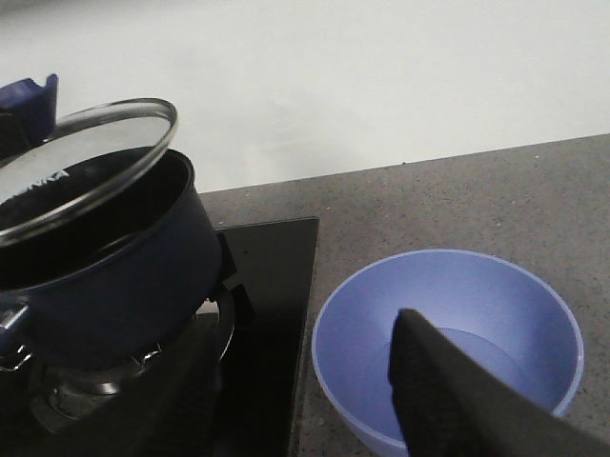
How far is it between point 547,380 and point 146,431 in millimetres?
266

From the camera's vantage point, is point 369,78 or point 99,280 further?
point 369,78

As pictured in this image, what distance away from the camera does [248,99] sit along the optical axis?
562 millimetres

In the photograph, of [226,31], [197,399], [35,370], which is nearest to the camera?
[197,399]

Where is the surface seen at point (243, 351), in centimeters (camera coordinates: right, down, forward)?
(-5.4, 11.1, 39.1)

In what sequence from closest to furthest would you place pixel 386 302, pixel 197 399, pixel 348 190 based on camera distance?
pixel 197 399 → pixel 386 302 → pixel 348 190

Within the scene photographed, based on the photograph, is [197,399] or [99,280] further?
[99,280]

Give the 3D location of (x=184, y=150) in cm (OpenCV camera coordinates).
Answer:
(-16.2, -8.8, 60.8)

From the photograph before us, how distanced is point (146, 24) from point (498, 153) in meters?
0.43

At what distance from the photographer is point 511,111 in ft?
1.82

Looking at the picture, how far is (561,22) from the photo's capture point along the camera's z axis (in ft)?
1.64

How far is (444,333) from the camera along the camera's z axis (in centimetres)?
35.4

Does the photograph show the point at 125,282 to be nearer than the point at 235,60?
Yes

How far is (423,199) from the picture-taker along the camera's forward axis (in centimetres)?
52.1

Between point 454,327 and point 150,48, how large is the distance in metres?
0.44

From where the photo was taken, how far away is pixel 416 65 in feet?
1.74

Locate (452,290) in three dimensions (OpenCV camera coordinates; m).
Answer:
(0.108, 0.054, 0.351)

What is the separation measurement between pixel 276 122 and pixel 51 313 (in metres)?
0.36

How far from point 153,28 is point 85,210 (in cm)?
33.5

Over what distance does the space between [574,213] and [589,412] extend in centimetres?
22.0

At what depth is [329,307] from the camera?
321 millimetres

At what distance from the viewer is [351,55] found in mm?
527

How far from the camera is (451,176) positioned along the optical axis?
0.55 m
